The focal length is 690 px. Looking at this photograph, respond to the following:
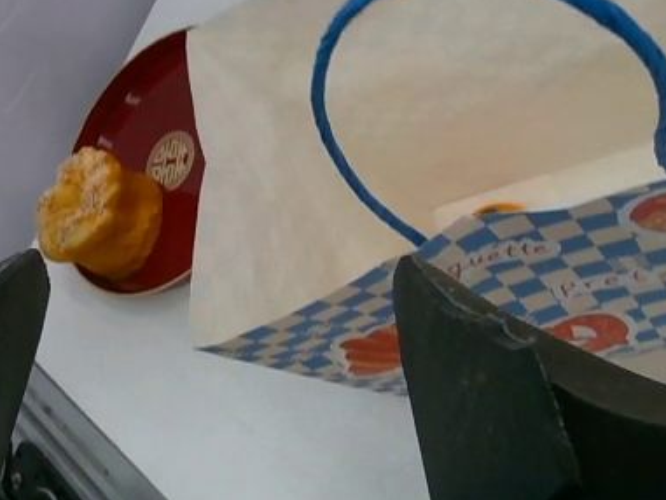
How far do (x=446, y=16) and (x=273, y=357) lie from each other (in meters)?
0.174

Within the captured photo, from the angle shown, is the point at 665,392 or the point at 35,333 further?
the point at 35,333

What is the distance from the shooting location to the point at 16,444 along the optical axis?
0.697 meters

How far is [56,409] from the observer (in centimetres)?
70.3

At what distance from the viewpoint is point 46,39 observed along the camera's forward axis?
77.8 cm

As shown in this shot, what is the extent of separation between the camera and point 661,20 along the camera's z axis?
0.352m

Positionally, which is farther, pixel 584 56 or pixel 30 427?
pixel 30 427

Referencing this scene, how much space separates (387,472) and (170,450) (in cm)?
21.2

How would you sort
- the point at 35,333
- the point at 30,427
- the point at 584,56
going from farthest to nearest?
the point at 30,427 > the point at 584,56 > the point at 35,333

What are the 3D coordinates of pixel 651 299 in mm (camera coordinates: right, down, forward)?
(118, 18, 274)

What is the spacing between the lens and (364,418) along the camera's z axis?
0.520 m

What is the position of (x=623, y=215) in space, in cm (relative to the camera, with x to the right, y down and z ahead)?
(8.6, -1.1, 21.6)

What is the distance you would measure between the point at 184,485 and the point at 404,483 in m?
0.205

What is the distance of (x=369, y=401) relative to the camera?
52.1 cm

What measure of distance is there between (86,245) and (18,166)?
0.253 m

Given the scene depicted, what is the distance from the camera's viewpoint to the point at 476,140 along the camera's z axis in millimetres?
406

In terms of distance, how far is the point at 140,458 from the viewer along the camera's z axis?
2.047 ft

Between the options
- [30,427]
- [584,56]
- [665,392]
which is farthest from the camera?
[30,427]

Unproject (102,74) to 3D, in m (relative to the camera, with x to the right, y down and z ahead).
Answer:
(-0.300, -0.229, 0.850)

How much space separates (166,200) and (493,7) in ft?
1.489

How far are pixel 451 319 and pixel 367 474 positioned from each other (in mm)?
420

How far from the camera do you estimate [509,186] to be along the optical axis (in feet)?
1.531

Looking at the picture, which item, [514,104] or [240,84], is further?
[514,104]
